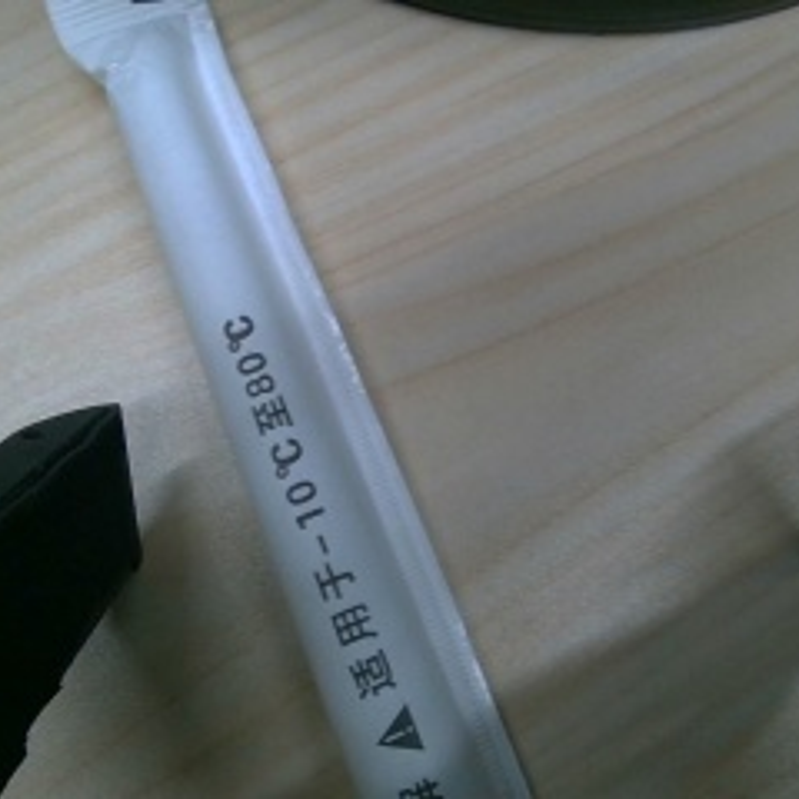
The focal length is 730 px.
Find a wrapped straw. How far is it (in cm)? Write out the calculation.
Location: (327, 501)
Edges: (228, 424), (358, 371)
Apparent span = sqrt((358 - 228)^2 + (424 - 371)^2) = 140 px
Real span ≈ 1.9 cm
Distance from the camera = focal length * real span / apparent span = 730 * 1.9 / 140 = 9.9 cm
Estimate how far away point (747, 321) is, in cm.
10.8
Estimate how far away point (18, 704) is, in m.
0.065
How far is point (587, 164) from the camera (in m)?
0.117
